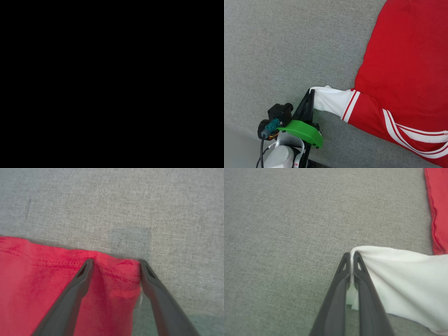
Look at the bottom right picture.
Q1. Is pixel (372, 229) in excess of 8.5 cm from the lens?
A1. Yep.

Q2. Estimate how far from the lens pixel (311, 185) is.
A2. 16.5 cm.

Q3. Estimate the camera's range to pixel (424, 323).
A3. 9.6 cm.

Q4. whats closer to the camera pixel (246, 180) or pixel (289, 274)
A4. Pixel (289, 274).

Q5. what's the real distance pixel (372, 229) to pixel (261, 306)
A5. 13.5 cm.

Q6. Could you estimate how far pixel (261, 306) is from the camera?
A6. 10.5 cm.

